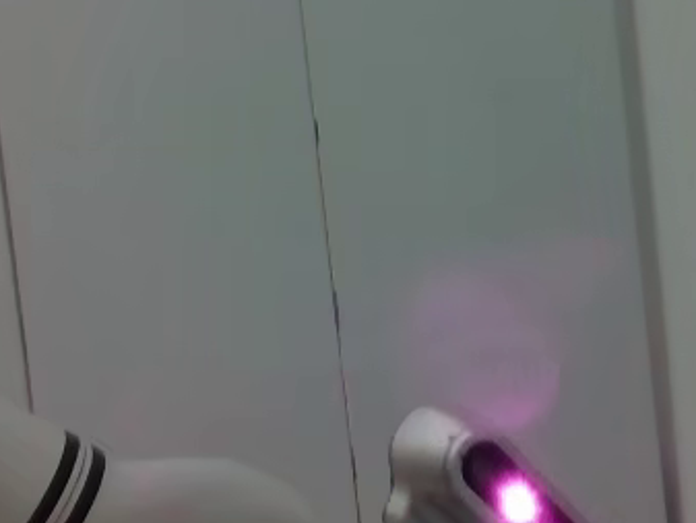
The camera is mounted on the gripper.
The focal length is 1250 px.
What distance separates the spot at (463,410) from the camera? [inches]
56.4 in
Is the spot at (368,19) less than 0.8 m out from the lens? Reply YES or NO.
NO
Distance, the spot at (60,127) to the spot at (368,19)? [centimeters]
37.0 cm
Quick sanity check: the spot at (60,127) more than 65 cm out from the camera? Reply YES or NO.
YES
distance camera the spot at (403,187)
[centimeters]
141.0 cm
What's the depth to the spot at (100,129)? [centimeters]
144.2 cm
